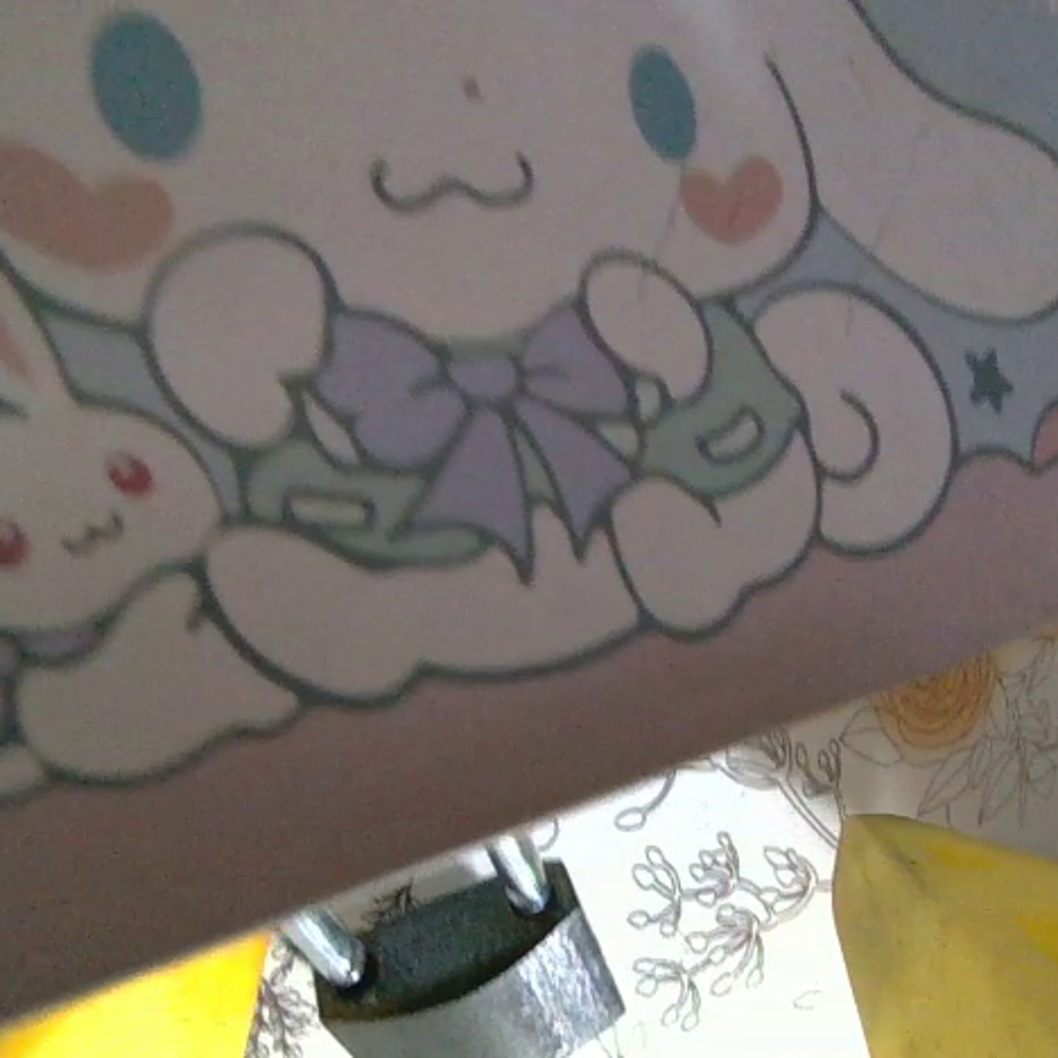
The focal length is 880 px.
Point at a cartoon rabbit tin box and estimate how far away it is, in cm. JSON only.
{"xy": [374, 428], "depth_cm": 5.1}
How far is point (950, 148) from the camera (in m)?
0.08
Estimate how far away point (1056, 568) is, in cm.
7.7
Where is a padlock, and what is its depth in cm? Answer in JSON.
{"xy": [484, 984], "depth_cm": 9.6}
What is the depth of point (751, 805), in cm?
15.2
